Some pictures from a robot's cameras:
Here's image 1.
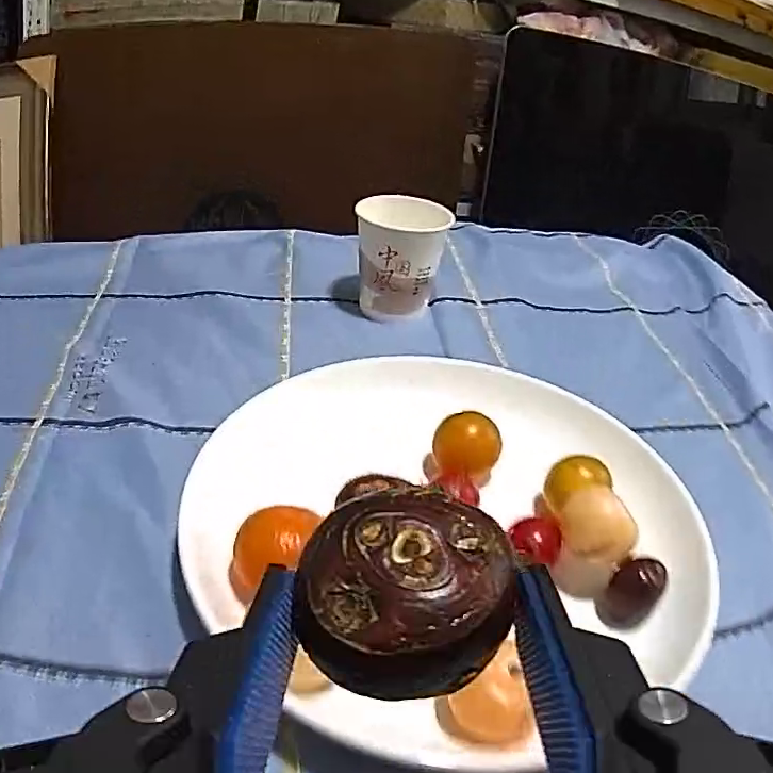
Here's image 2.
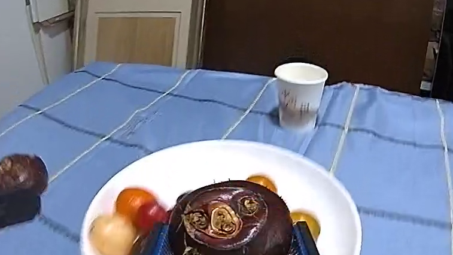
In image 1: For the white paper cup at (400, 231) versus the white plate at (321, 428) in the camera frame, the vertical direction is up.
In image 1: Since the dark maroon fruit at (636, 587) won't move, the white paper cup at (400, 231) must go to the right in the image to meet it.
